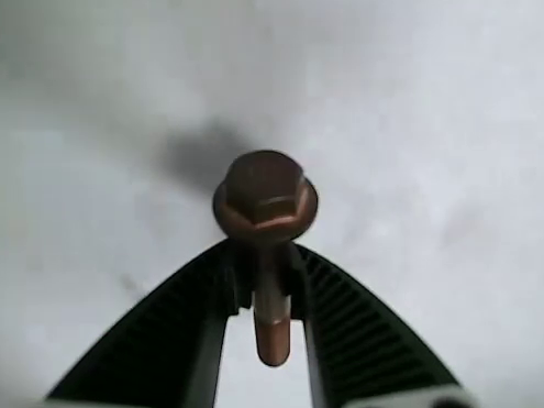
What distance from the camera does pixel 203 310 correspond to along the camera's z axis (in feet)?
0.352

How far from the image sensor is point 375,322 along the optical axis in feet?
0.333

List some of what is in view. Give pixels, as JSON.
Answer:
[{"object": "copper hex-head bolt", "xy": [265, 202]}]

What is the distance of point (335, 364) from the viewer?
91 millimetres

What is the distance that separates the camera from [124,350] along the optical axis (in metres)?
0.096

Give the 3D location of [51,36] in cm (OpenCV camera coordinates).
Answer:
(-5.3, -4.0, 12.1)

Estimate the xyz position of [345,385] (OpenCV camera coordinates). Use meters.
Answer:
(0.013, 0.031, 0.085)

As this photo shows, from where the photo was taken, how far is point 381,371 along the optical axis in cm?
8.9

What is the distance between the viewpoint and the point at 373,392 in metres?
0.084

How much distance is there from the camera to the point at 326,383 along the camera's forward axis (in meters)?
0.087

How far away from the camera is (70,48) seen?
123 millimetres
